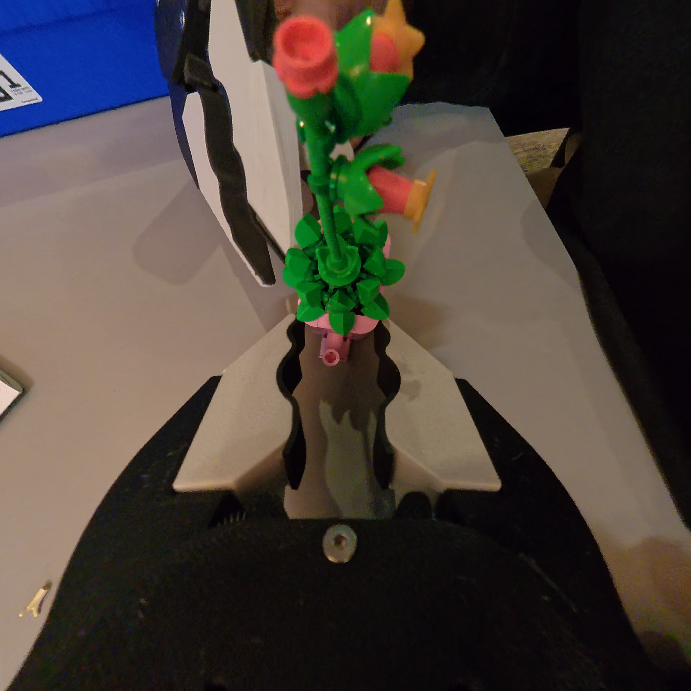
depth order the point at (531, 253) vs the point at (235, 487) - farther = point at (531, 253)
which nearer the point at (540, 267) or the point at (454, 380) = point at (454, 380)
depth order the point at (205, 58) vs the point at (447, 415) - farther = point at (205, 58)
